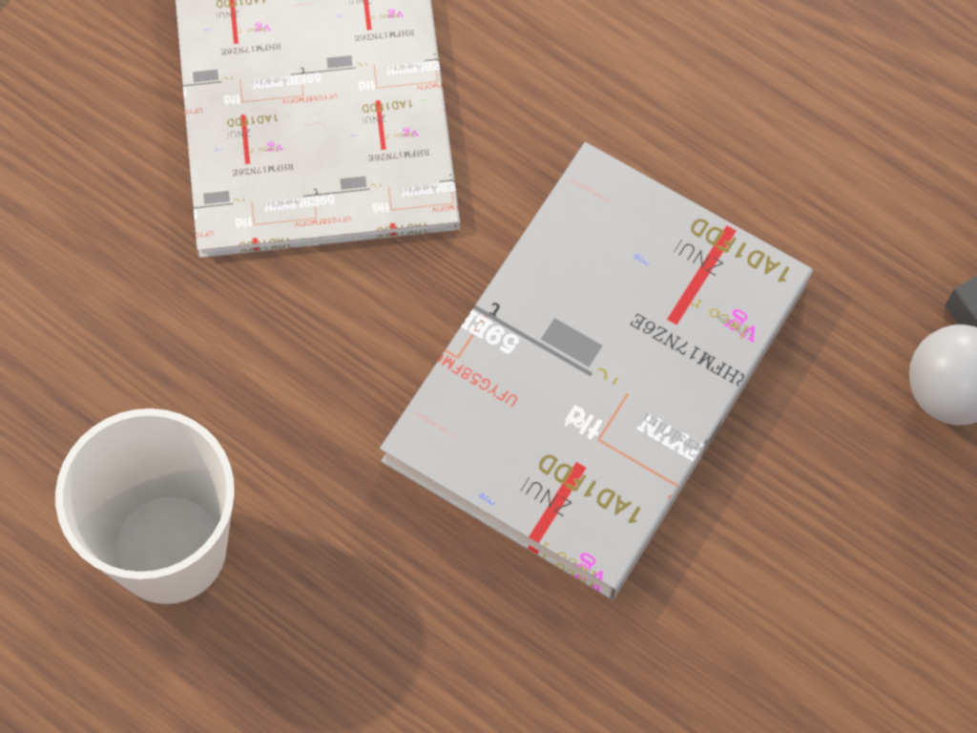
What is the distance between the camera and the spot at (435, 171)? Answer: 110.0 cm
I'd like the distance from the camera to the ball at (946, 374). Answer: 103.1 cm
How far from the camera would you say the book at (596, 368) is? Answer: 105.4 cm
